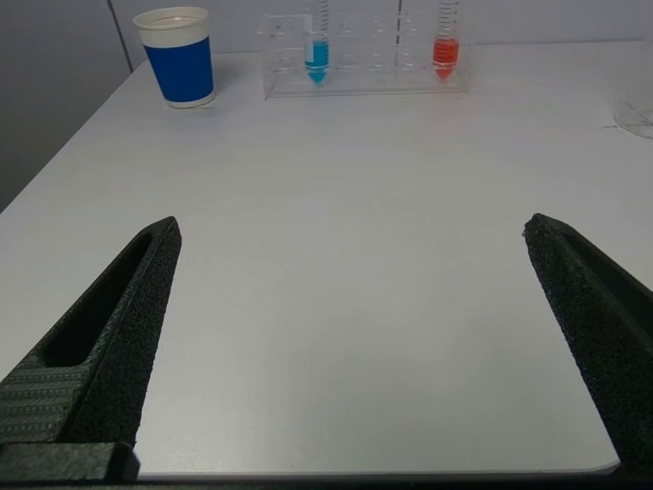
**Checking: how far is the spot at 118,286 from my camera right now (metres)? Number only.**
0.093

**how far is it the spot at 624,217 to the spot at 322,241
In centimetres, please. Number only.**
23.7

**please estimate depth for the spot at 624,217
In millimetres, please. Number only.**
342

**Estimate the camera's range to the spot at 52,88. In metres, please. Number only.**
0.752

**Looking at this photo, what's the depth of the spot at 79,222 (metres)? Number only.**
0.359

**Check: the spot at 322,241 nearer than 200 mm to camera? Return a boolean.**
false

